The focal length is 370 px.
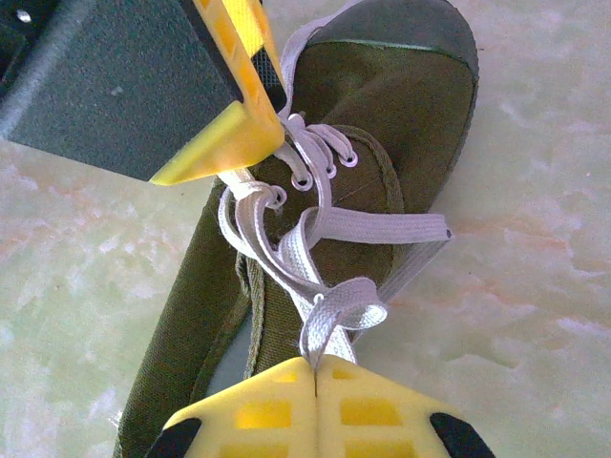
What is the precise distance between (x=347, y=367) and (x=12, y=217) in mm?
258

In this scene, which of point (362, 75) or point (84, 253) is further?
point (84, 253)

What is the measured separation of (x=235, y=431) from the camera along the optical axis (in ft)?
0.200

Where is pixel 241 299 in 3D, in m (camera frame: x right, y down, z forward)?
(-0.027, 0.028, 0.147)

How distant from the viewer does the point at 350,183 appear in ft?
0.454

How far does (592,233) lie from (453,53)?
10.2cm

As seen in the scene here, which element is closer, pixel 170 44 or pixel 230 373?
pixel 170 44

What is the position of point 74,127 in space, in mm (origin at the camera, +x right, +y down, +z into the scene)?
(-53, -23, 84)

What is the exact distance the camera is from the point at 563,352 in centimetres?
15.5

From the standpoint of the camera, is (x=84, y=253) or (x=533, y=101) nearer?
(x=533, y=101)

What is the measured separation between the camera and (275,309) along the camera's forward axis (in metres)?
0.123

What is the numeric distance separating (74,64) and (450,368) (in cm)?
16.9

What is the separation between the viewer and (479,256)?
0.173 metres

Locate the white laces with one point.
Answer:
[382,227]

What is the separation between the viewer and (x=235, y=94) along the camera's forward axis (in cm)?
8.2

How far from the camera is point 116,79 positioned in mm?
76

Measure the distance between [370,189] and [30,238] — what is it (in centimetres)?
21.9

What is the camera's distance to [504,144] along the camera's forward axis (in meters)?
0.187
